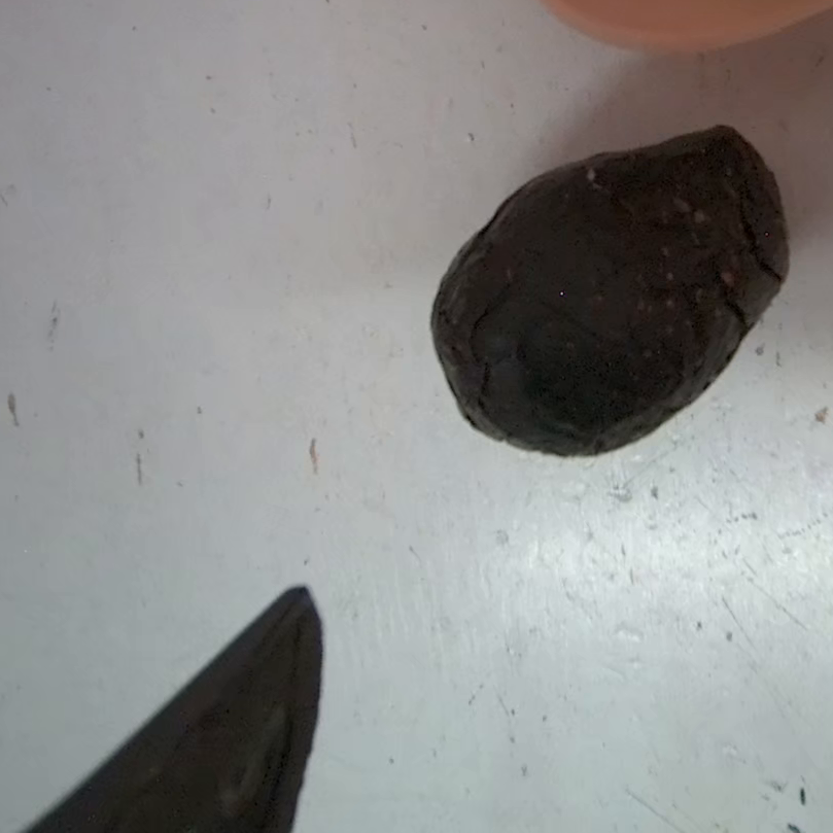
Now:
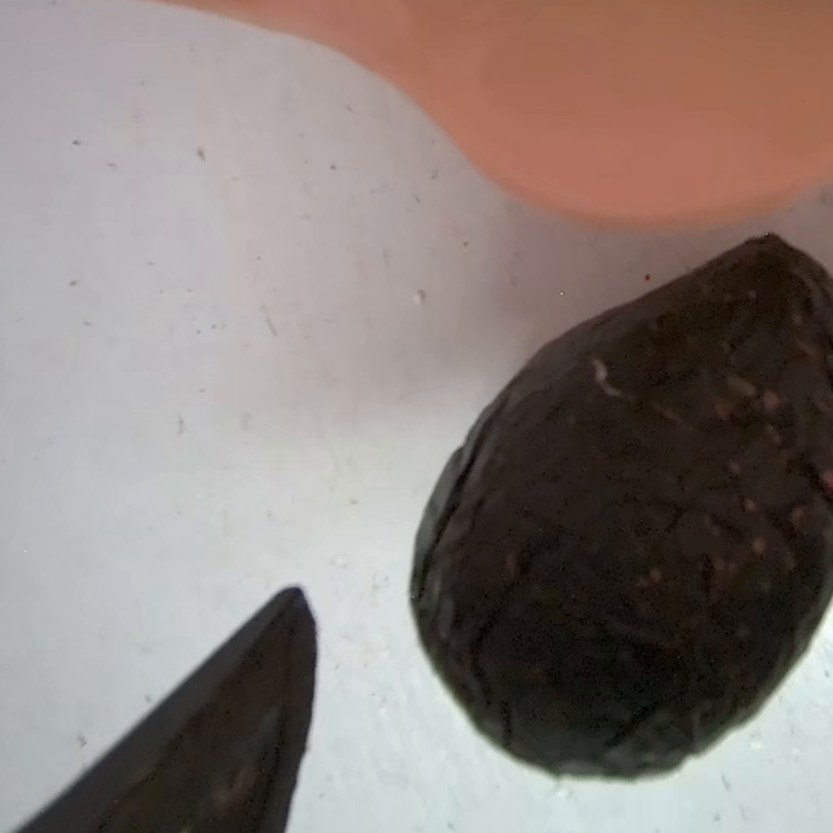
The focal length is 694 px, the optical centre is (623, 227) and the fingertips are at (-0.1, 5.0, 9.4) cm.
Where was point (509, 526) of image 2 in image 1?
[512, 253]
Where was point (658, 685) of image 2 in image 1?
[587, 370]
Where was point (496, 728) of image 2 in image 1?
[476, 388]
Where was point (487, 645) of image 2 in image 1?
[483, 324]
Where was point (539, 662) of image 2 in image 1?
[514, 339]
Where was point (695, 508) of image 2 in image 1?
[633, 266]
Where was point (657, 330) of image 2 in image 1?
[635, 159]
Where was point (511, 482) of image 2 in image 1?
[519, 226]
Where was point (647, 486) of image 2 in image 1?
[605, 245]
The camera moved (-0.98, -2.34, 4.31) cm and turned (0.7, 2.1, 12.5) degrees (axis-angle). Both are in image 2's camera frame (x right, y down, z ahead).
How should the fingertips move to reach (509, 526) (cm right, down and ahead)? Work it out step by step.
Same point in image 1: (512, 253)
Lens distortion: small
With the camera's turn undone = (512, 253) rotated by (-0.7, -2.1, -12.5) degrees = (495, 288)
Parallax in y = 288 - 526 = -238 px
Pixels from centre = 288 - 227 = 61 px
Depth = (focal length * move down - pixels from centre * move ahead) / parallax = (694 * (-2.34) - 61 * 4.31) / (-238) = (-1623.96 - 262.91) / (-238) = -1886.87 / (-238) = 7.9 cm
Right of the camera ≈ -1.3 cm
Down from the camera ≈ 3.2 cm
Offset = (right, down, depth) - fingertips = (-1.3, 3.2, 7.9) - (-0.1, 5.0, 9.4) = (-1.2, -1.8, -1.5) cm
Is that point where the fingertips would close? no
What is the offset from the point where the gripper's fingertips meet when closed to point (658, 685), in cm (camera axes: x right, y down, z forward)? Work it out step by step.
Same point in image 1: (587, 370)
Lens distortion: small
With the camera's turn undone = (587, 370) rotated by (-0.7, -2.1, -12.5) degrees = (594, 386)
Parallax in y = 386 - 685 = -299 px
Pixels from centre = 386 - 227 = 159 px
Depth = (focal length * move down - pixels from centre * move ahead) / parallax = (694 * (-2.34) - 159 * 4.31) / (-299) = (-1623.96 - 685.29) / (-299) = -2309.25 / (-299) = 7.7 cm
Right of the camera ≈ 0.4 cm
Down from the camera ≈ 4.8 cm
Offset = (right, down, depth) - fingertips = (0.4, 4.8, 7.7) - (-0.1, 5.0, 9.4) = (0.5, -0.2, -1.7) cm
Is that point where the fingertips would close? maybe
